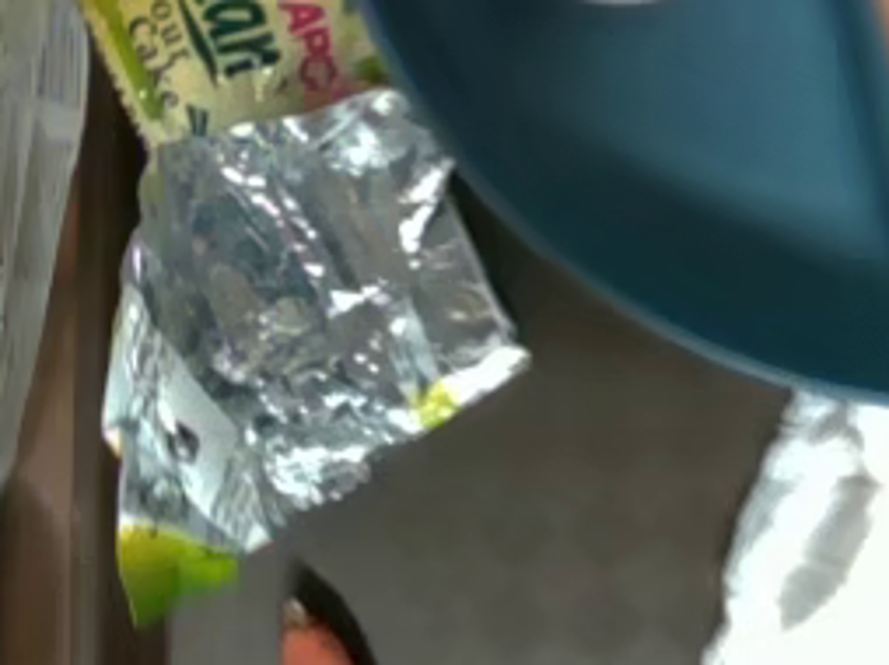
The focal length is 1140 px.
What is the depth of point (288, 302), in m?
0.207
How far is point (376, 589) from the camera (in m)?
0.216
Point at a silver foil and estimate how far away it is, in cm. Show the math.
Pixel: (313, 334)
Edges: (203, 137), (345, 491)
Span in the image = √((345 - 203)² + (491 - 137)²) = 381 px
Actual span ≈ 6.8 cm
Depth = focal length × actual span / span in the image = 1140 × 6.8 / 381 = 20.3 cm
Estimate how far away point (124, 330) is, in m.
0.158
